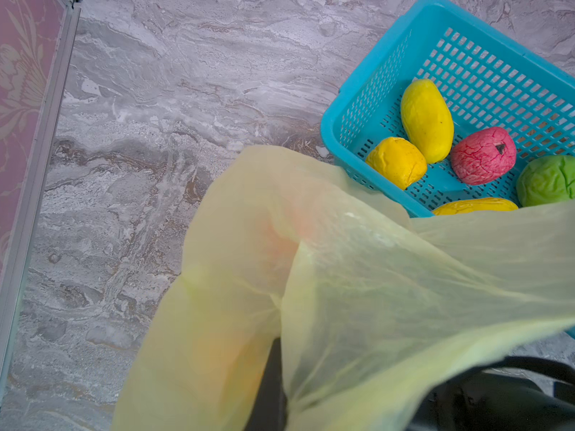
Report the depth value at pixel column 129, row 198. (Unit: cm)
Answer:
Its depth is about 32.2 centimeters.
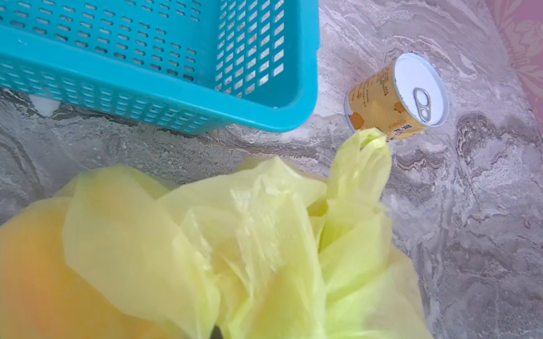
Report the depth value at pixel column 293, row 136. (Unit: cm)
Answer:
Its depth is about 31.6 centimeters.
